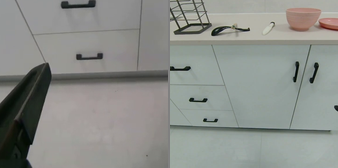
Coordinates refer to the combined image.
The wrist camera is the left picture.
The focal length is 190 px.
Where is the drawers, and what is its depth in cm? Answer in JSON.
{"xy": [90, 43], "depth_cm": 70.8}
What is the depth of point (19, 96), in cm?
9.6
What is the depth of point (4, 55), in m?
0.763
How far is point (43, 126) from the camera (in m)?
0.815
